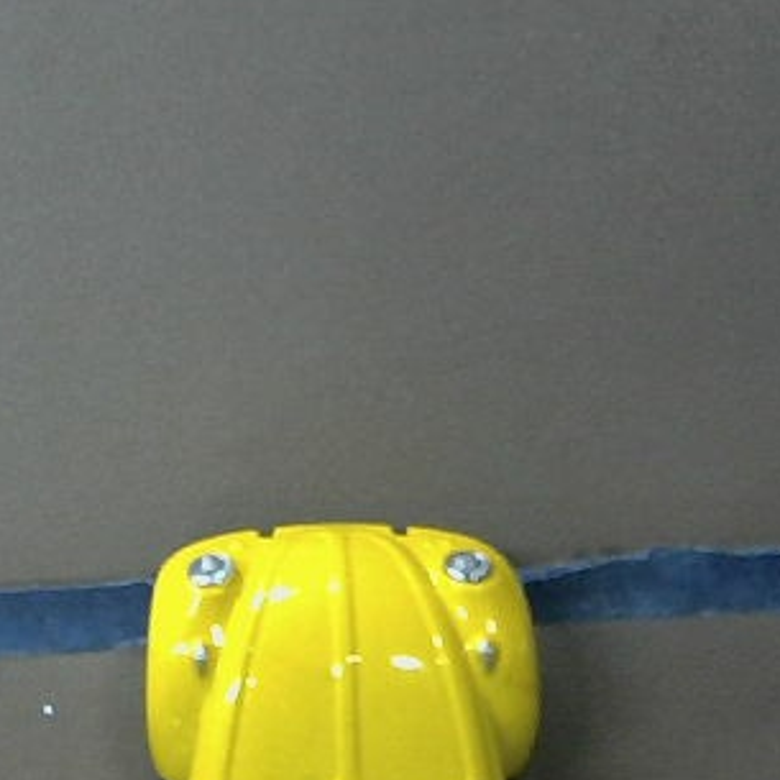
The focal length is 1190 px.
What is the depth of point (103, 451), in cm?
16.5
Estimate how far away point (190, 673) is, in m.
0.134
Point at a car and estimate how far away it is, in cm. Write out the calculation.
Position in the image: (346, 699)
Opposite edges: (149, 749), (530, 749)
Span in pixels = 530 - 149 = 381 px
Real span ≈ 4.3 cm
Depth = focal length * real span / span in pixels = 1190 * 4.3 / 381 = 13.4 cm
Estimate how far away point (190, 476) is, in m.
0.164
